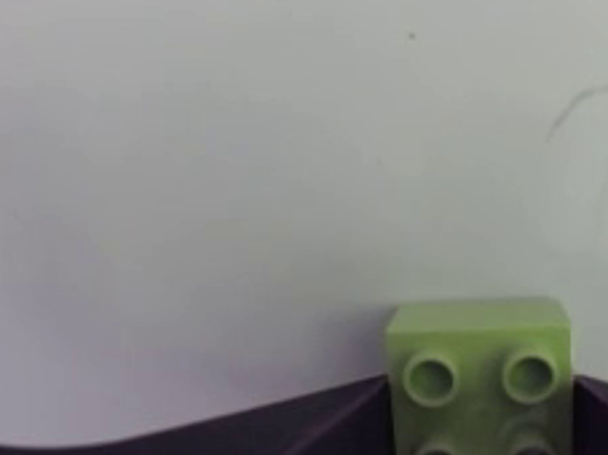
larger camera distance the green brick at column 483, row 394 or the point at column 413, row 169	point at column 413, row 169
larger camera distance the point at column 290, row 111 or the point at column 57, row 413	point at column 57, row 413
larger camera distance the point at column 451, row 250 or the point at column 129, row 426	point at column 129, row 426
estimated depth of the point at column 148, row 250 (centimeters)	13.4
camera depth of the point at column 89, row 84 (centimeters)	13.6
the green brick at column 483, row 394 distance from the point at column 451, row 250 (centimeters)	3.1
